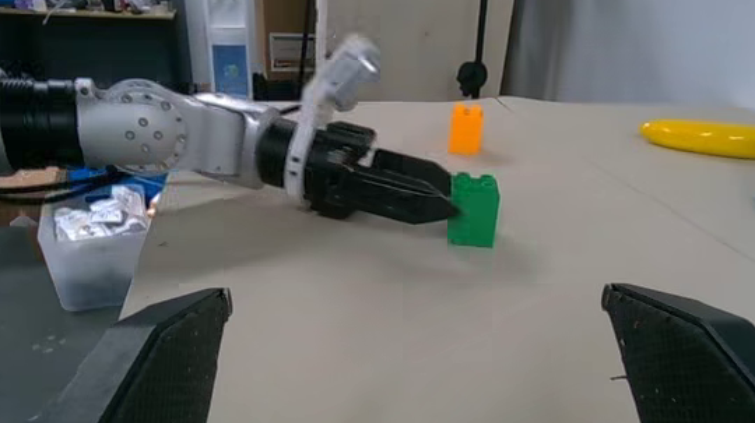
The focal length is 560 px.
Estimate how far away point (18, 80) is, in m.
0.332
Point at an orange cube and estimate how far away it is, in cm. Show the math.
Position in the image: (466, 136)
Opposite edges: (464, 154), (469, 106)
Size in the image = √((469 - 464)² + (154 - 106)²) = 48 px
Real size ≈ 4.9 cm
Distance from the camera = focal length · real size / size in the image = 560 · 4.9 / 48 = 57.2 cm
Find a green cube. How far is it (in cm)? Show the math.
Position in the image: (476, 194)
Opposite edges: (470, 246), (477, 178)
Size in the image = √((477 - 470)² + (246 - 178)²) = 68 px
Real size ≈ 4.4 cm
Distance from the camera = focal length · real size / size in the image = 560 · 4.4 / 68 = 36.2 cm
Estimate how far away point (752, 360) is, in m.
0.068
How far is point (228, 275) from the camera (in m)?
0.317
